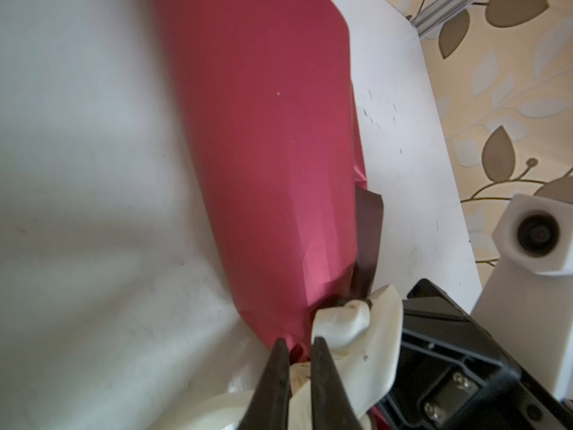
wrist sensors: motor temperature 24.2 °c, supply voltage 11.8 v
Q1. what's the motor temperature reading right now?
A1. the motor temperature is reading 24.2 °c.

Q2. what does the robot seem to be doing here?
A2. it seems to be handling some soft, crumpled material on a white surface.

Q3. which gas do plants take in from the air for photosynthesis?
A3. carbon dioxide

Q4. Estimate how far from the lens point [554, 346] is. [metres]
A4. roughly 0.107 m

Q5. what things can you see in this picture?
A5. there's a shiny red sheet or bag, some crumpled cream material, dark gripper parts, a white hardware piece, a white surface and a leaf-patterned background.

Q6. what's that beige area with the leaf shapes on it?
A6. a leaf-patterned backdrop, maybe wallpaper

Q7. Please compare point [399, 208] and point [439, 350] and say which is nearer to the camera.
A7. point [439, 350]

